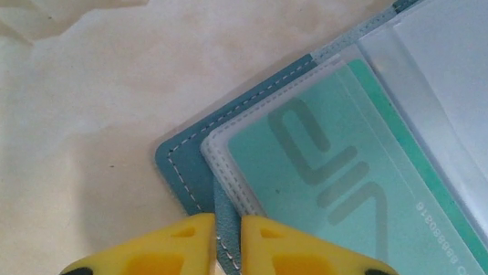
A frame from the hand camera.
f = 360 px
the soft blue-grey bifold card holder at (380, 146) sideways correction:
4.6 cm to the right
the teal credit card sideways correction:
3.0 cm to the right
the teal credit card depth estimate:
10.2 cm
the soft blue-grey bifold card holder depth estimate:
10.8 cm
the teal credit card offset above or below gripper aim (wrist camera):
1.1 cm up
